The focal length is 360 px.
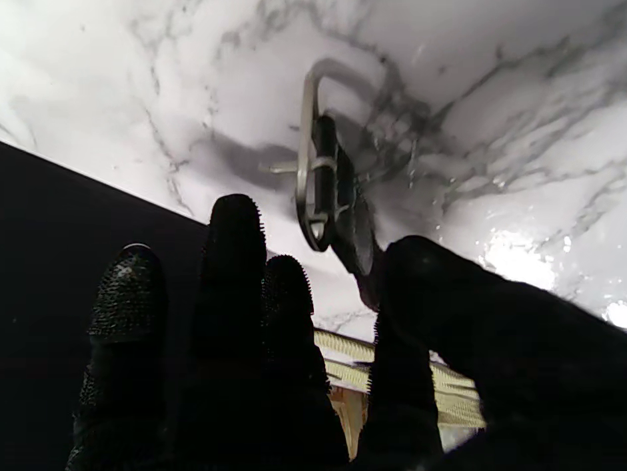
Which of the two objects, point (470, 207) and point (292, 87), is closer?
point (292, 87)

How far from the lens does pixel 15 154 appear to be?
145 mm

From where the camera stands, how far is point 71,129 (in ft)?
0.44

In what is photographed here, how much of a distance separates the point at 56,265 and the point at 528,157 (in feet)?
0.59

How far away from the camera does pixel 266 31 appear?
0.311 ft

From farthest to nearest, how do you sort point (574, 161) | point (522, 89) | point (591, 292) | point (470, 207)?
point (591, 292) > point (470, 207) > point (574, 161) > point (522, 89)

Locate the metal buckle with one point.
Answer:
[313,189]

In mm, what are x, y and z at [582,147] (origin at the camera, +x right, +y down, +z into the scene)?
(85, -28, 119)

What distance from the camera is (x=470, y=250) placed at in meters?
0.18

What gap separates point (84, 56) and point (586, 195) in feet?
0.58

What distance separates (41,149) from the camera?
0.15 meters

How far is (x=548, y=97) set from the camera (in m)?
0.10

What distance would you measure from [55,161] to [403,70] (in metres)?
0.15

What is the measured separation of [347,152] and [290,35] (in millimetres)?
46

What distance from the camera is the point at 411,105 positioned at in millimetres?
111

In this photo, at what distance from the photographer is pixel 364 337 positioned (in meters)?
0.34

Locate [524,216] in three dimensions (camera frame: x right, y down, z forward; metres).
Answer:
(0.086, -0.008, 0.154)

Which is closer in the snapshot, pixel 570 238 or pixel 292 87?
pixel 292 87
